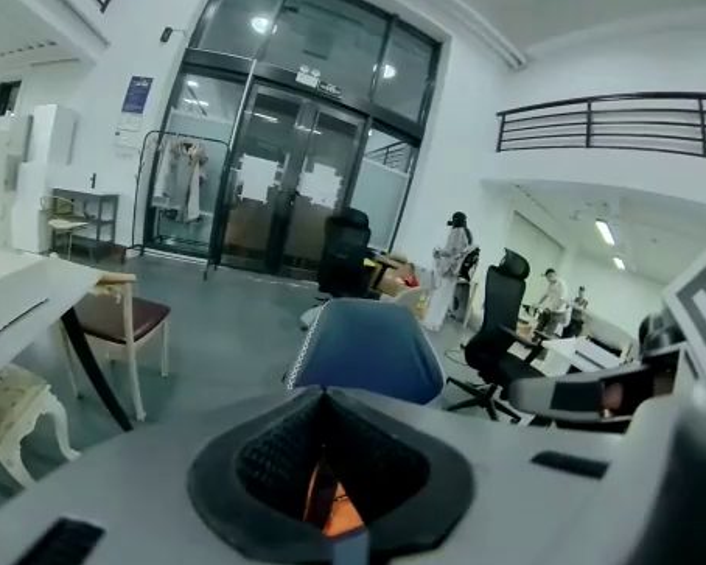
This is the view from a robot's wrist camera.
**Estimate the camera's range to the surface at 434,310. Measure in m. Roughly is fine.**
Roughly 2.95m from the viewpoint.

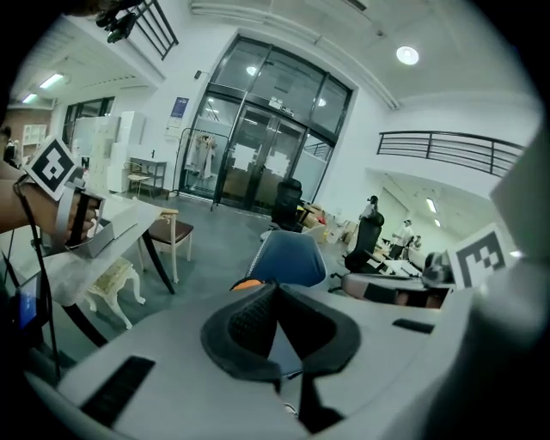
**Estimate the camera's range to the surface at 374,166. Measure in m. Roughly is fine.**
Roughly 3.03m from the viewpoint.

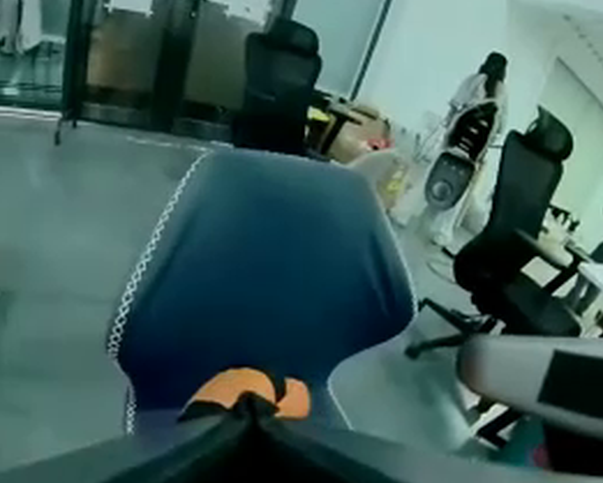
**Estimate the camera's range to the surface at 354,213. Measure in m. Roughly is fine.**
Roughly 0.50m from the viewpoint.

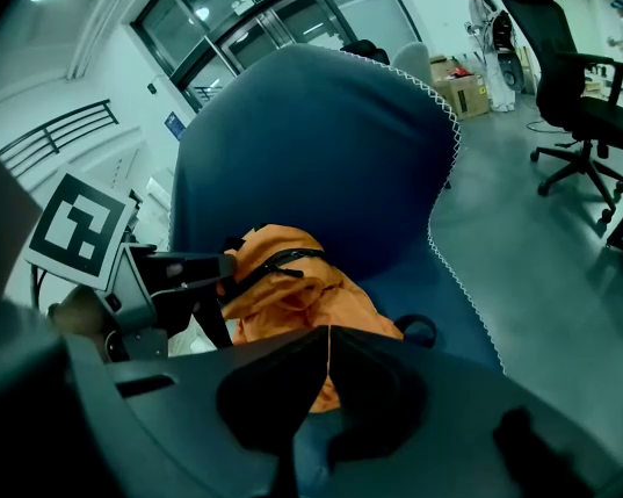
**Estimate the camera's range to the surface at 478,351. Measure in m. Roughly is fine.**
Roughly 0.16m from the viewpoint.

